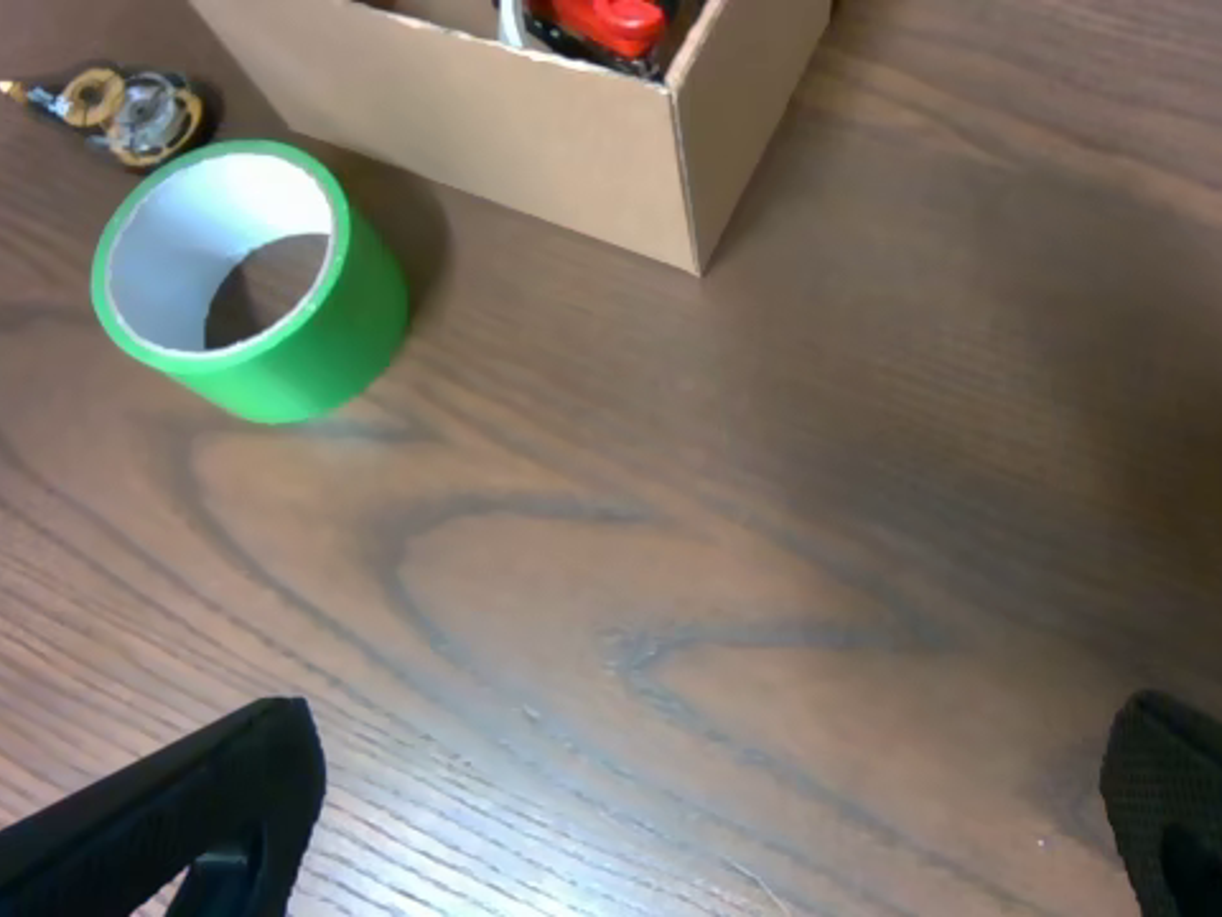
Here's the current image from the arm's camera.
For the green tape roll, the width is 8.2 cm.
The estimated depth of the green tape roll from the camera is 30.3 cm.
